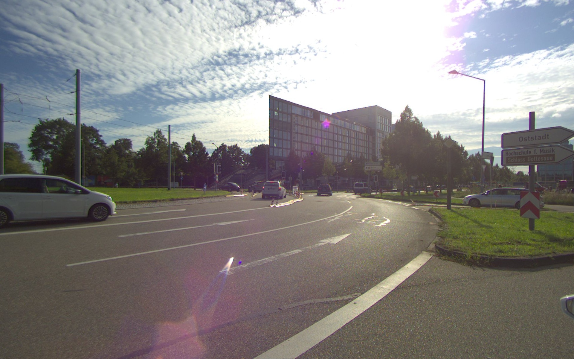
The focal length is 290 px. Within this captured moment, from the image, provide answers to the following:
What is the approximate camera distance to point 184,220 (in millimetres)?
9817

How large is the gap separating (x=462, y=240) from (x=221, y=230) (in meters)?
6.07

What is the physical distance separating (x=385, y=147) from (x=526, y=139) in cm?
4246

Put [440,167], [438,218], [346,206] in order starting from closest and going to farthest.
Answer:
[438,218] < [346,206] < [440,167]

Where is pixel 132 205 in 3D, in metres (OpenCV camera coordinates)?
(-7.27, 1.07, 13.66)

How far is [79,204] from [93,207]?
38 centimetres

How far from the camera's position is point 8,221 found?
8.88m

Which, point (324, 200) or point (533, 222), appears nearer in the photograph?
point (533, 222)

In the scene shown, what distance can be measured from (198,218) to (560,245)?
989cm

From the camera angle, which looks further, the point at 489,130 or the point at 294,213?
the point at 294,213

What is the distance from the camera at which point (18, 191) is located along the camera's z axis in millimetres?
8353

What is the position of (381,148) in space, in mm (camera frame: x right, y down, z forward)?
(15683, -5501, 50226)

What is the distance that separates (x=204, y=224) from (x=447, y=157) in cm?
6597

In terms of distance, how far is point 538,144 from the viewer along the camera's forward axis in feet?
27.6

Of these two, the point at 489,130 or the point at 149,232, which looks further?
the point at 489,130

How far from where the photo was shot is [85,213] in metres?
9.46

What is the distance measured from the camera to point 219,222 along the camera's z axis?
968 cm

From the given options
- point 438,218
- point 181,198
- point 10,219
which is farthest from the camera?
point 181,198

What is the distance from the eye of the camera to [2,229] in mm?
7677

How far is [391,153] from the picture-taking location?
4926 centimetres

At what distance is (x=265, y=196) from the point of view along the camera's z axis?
24394mm

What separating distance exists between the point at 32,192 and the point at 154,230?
13.1ft

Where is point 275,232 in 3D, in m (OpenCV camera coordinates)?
(-0.39, 1.34, 8.12)
